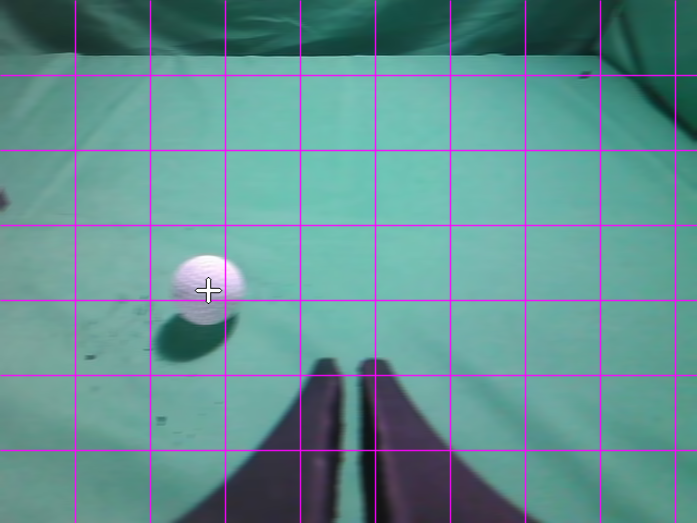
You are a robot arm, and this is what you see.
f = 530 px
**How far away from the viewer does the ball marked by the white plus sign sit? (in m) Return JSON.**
{"value_m": 0.295}

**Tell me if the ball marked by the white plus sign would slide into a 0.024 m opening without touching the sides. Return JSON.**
{"value": false}

